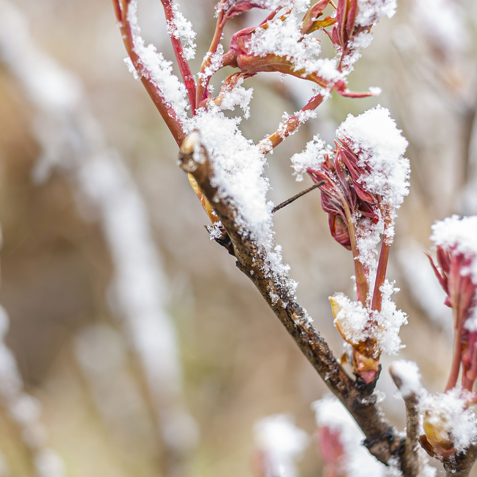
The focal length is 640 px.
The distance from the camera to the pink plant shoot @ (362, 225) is 18 centimetres.
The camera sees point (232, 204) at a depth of 16 centimetres.
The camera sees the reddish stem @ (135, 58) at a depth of 16 centimetres.
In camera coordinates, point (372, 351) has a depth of 18 centimetres.
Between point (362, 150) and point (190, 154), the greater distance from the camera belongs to point (362, 150).
